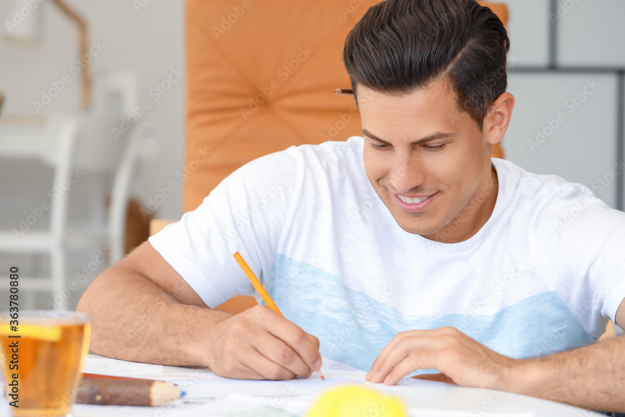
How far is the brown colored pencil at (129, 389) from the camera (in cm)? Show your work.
Edge pixels: (78, 387), (181, 396)
Physical span across the line of sight ≈ 8.9 cm
Apparent span = √((181 - 78)² + (396 - 387)²) = 103 px
Focal length ≈ 1580 px
Distance from the camera = focal length × physical span / apparent span = 1580 × 8.9 / 103 = 136.5 cm
